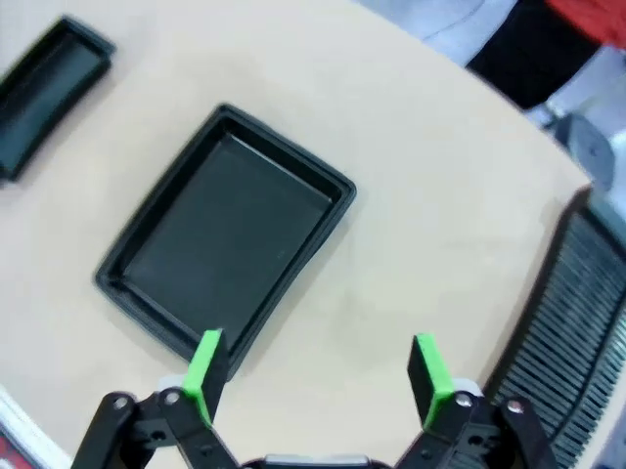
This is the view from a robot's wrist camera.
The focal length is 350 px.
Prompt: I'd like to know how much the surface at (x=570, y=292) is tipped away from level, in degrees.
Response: 2

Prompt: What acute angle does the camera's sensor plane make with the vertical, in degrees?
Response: 79

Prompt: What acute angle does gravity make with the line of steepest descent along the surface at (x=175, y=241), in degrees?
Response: 87

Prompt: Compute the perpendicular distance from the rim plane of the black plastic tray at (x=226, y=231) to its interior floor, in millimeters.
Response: 29

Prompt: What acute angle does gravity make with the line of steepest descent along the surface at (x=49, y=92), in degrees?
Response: 90

